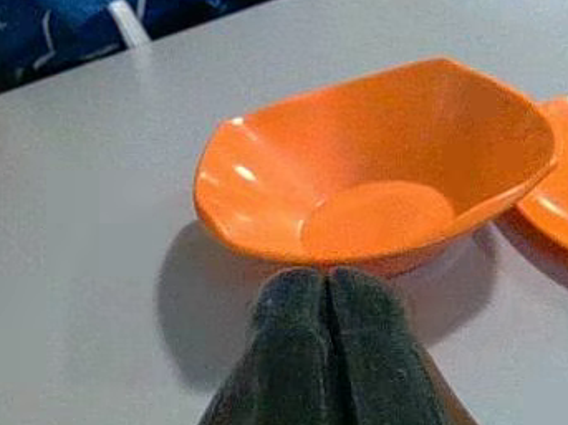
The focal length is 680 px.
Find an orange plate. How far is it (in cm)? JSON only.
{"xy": [366, 171], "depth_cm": 42.4}
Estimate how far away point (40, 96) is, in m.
0.770
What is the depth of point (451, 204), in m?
0.377
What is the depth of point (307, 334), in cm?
7.6
